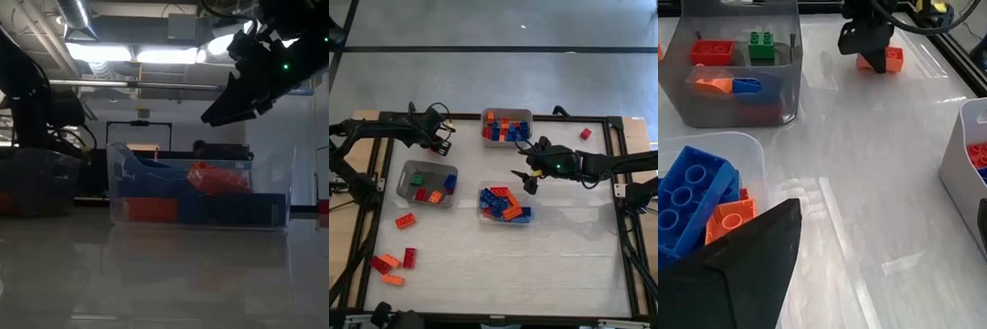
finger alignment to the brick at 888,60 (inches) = right by 1.2, up by 1.9
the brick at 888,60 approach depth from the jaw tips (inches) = 13.8
